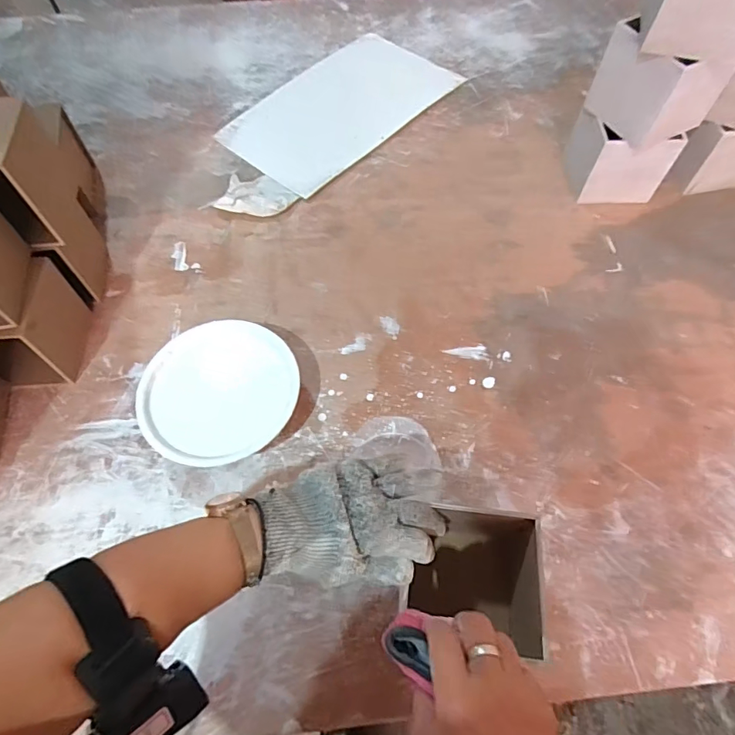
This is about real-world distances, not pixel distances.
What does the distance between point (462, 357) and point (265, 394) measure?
25.1 centimetres

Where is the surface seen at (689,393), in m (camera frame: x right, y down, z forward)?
(0.392, 0.031, 0.581)

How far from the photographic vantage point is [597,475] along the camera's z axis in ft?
1.753

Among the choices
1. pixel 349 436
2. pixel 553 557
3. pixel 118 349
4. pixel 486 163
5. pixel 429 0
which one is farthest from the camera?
pixel 429 0

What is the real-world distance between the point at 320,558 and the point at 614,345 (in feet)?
1.549

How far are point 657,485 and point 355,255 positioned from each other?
470 millimetres

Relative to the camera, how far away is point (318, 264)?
26.55 inches

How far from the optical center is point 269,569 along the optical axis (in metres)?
0.326

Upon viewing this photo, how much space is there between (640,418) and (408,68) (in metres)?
0.747

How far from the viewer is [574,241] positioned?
2.295ft

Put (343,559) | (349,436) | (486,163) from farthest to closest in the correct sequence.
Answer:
(486,163)
(349,436)
(343,559)

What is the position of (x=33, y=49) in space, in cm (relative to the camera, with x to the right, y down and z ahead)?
(-63.6, -60.7, 90.9)

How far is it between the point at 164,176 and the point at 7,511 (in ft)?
1.727

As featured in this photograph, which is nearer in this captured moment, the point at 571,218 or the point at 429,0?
the point at 571,218

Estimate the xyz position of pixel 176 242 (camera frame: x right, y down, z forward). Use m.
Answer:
(-0.281, -0.184, 0.703)

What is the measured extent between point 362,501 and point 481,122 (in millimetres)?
719

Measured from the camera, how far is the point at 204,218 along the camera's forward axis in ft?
2.365

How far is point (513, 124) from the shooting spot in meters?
0.821

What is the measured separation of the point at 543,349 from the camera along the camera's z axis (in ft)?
2.001

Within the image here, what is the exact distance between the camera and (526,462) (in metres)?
0.539

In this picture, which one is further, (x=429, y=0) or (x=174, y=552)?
(x=429, y=0)

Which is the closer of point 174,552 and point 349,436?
point 174,552

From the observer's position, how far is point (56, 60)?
90.3 cm
